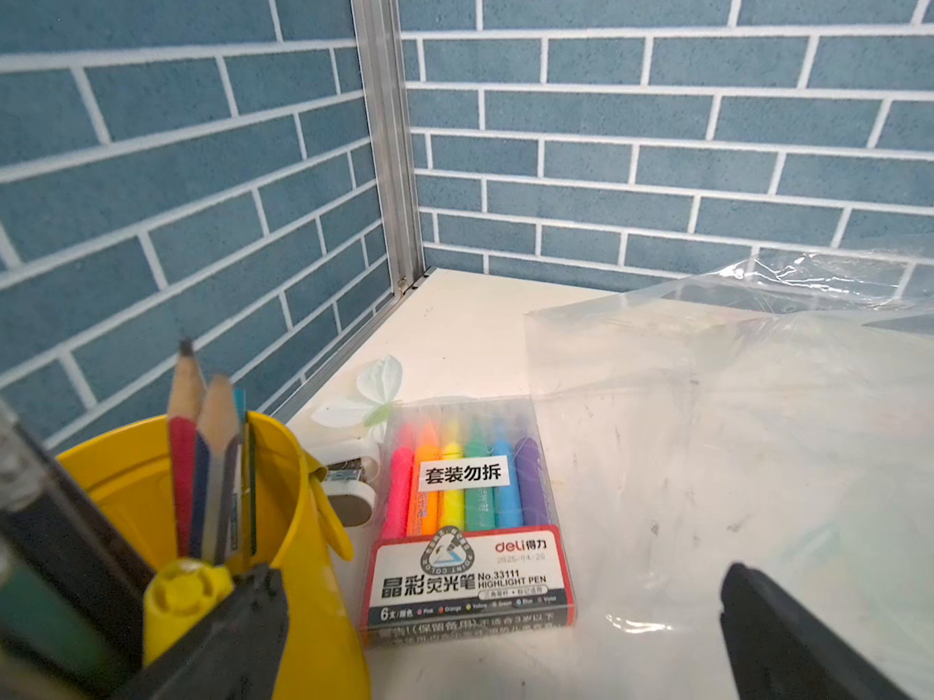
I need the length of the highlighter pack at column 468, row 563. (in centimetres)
13.2cm
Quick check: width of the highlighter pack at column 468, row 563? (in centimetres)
9.4cm
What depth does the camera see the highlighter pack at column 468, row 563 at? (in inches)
8.7in
